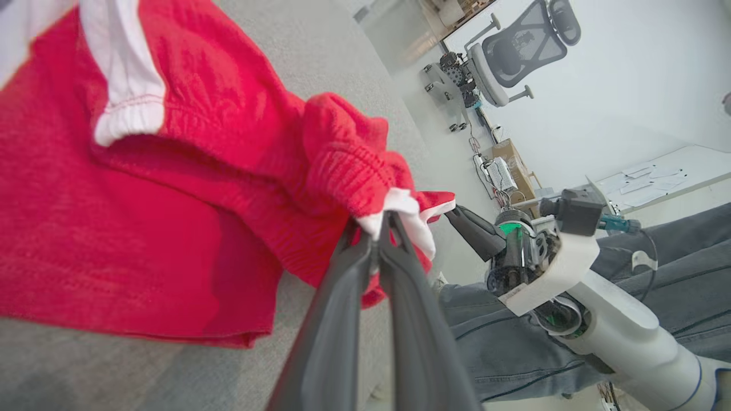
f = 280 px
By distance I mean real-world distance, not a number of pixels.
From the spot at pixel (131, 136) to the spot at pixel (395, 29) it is 97.3in.
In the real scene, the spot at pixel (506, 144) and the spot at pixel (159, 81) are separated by 130.0in, point to point.
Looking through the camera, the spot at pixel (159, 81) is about 4.3in away.
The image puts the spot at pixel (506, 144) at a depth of 116.3in.
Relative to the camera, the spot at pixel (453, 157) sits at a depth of 77.2in.
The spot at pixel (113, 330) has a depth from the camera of 3.9in.
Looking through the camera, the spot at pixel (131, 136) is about 4.5in away.
